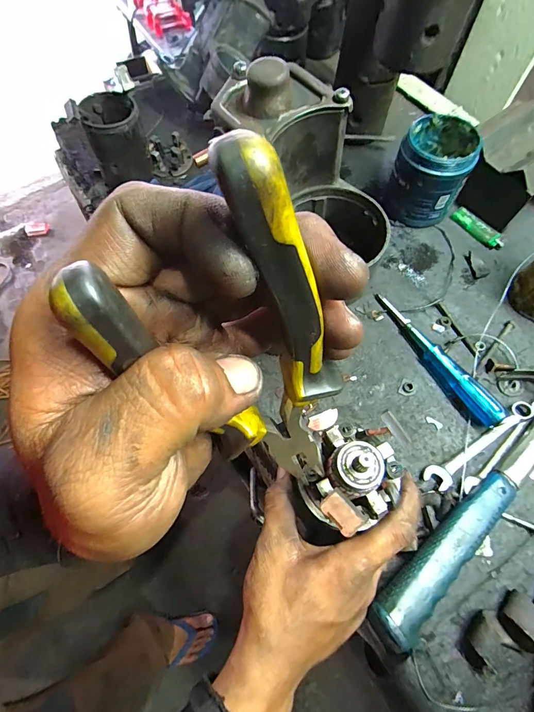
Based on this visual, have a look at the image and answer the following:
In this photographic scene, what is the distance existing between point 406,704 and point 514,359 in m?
1.03

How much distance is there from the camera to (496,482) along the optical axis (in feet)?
1.12

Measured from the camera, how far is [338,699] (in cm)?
96.4

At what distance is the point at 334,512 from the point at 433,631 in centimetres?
21.1

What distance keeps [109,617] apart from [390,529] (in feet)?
3.66

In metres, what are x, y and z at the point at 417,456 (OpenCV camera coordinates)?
(0.160, 0.107, 0.381)

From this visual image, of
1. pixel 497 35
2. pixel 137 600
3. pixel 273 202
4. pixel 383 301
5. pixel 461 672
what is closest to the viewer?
pixel 273 202

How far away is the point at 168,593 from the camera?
103.8cm

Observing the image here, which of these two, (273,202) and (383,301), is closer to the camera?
(273,202)

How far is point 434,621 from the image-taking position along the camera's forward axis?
0.32 m

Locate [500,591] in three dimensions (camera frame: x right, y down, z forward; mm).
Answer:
(214, 216, 328)

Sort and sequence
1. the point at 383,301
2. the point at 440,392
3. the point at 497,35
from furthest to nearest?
the point at 497,35, the point at 383,301, the point at 440,392

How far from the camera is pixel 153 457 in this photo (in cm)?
9.3

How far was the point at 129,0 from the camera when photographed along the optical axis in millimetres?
1977

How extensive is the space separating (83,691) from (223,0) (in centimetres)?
99.3

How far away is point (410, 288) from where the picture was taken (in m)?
0.47

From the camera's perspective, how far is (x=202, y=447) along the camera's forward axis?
15.3 centimetres

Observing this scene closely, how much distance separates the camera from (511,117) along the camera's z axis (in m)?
0.45

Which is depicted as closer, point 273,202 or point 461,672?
point 273,202

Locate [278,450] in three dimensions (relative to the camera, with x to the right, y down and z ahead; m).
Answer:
(0.005, 0.046, 0.176)

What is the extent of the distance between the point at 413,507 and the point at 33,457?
235mm

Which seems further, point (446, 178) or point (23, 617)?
point (23, 617)

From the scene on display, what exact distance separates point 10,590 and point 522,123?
0.93 metres
